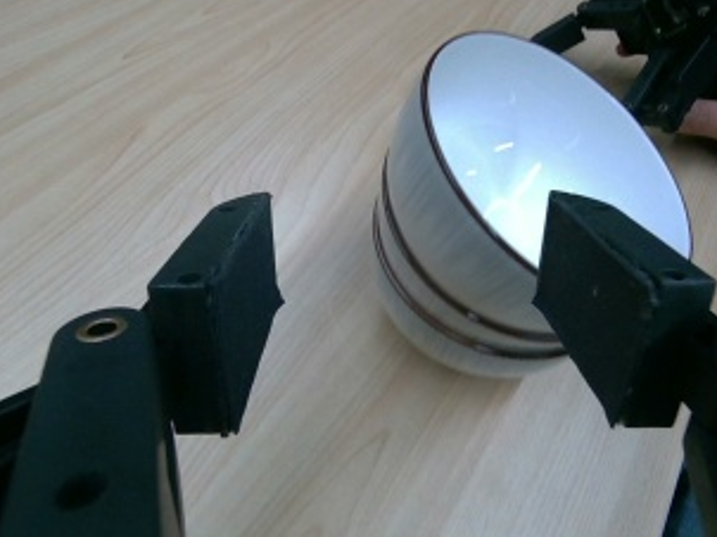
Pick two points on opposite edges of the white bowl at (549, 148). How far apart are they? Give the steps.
Physical size ~ 13.0 cm
Edge pixels: (383, 292), (621, 107)
Size in the image = sqrt((621 - 383)**2 + (292 - 107)**2) = 301 px
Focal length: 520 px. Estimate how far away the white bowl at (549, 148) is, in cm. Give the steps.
Depth = focal length * physical size / size in the image = 520 * 13.0 / 301 = 22.5 cm
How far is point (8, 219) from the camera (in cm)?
27.7
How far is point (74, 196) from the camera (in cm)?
29.1
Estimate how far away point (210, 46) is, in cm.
37.8
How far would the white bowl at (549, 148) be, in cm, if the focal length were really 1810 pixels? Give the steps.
Depth = focal length * physical size / size in the image = 1810 * 13.0 / 301 = 78.2 cm
